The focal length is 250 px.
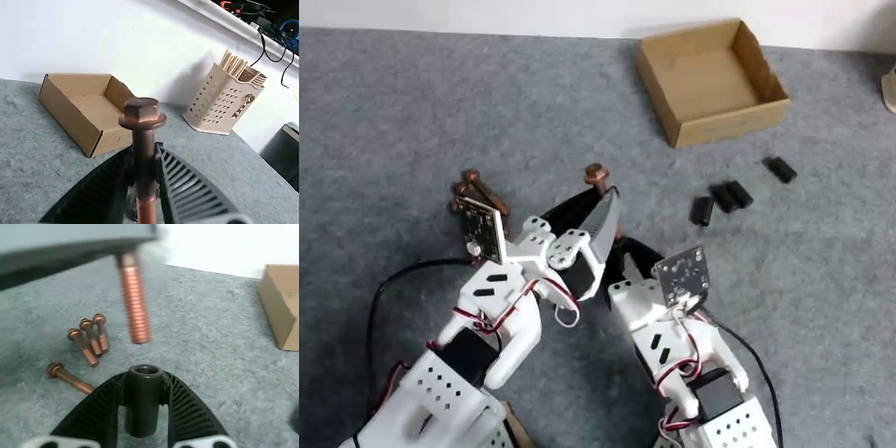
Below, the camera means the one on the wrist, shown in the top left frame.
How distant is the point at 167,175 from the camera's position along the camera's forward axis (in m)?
0.101

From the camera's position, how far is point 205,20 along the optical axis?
0.569 m

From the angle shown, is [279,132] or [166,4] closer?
[166,4]

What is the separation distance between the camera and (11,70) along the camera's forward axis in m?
0.438

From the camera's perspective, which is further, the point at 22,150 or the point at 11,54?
the point at 11,54

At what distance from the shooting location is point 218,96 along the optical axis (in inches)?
23.01

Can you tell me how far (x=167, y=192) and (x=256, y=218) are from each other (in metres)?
0.438

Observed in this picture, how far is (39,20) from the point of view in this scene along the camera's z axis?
0.413 metres

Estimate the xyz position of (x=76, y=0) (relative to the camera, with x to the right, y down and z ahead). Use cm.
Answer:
(-12.2, -18.8, 42.1)

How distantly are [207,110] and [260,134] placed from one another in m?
0.516

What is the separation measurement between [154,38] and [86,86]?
0.177m

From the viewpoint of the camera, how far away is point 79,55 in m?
0.481

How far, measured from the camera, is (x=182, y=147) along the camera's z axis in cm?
54.2

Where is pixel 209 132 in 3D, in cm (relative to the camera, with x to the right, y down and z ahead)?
(16.5, 5.8, 67.8)

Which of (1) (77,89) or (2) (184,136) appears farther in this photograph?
(2) (184,136)

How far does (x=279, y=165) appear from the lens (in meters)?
1.246

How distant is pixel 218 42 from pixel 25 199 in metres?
0.548

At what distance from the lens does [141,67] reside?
1.854ft

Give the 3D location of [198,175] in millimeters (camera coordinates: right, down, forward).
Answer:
(20, 26, 99)

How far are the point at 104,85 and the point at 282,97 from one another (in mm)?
700

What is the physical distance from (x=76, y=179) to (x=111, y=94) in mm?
248

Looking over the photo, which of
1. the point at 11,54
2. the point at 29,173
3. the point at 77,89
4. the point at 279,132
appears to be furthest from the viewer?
the point at 279,132

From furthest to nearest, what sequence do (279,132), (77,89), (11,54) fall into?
(279,132), (77,89), (11,54)
